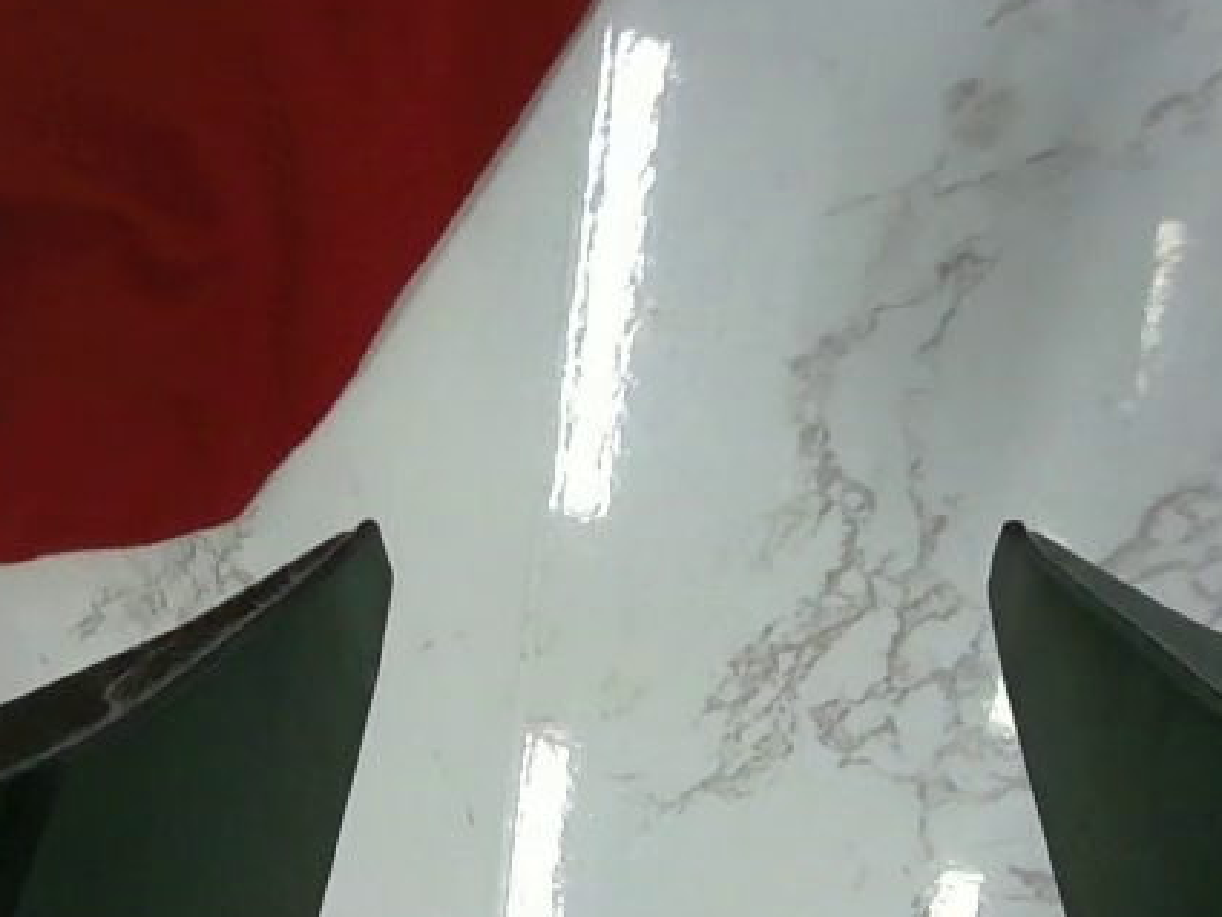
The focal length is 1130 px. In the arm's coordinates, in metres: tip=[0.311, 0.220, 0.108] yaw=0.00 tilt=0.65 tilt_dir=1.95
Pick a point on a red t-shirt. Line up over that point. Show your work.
Red t-shirt: at (159, 84)
Spot straight below the gripper: (815, 377)
Gap right in the image ≈ -0.146 m
Gap up in the image ≈ 0.062 m
Image right, in the arm's axes = (cos(yaw), sin(yaw)) = (cos(0.00), sin(0.00)) = (1.000, 0.000)
Image up, in the arm's axes = (-sin(yaw), cos(yaw)) = (0.000, 1.000)
Move = gap right × image right + gap up × image up = -0.146 × (1.000, 0.000) + 0.062 × (0.000, 1.000) = (-0.146, 0.062) m
Target = tip + move = (0.311, 0.220) + (-0.146, 0.062) = (0.165, 0.282) m
Length of the move = √((-0.146)² + 0.062²) = 0.159 m
Lined up before the move (within 0.02 m)? 0.159 ≥ 0.02, so no
